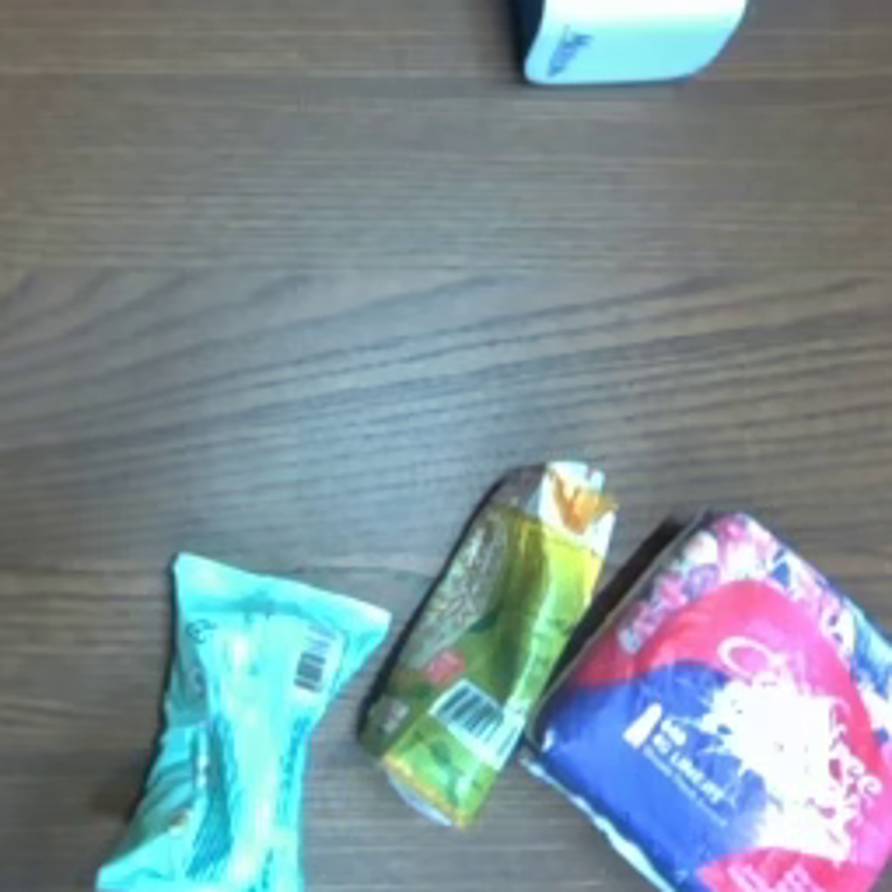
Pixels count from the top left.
### Would a robot that believes the green-yellow packet at (512, 596) is further left than the teal packet at (278, 641) in this view be mistaken?
A) no
B) yes
B)

### Would moving the green-yellow packet at (512, 596) a bit to the left, as the camera sees it, bring it sideways closer to the teal packet at (278, 641)?
A) yes
B) no
A)

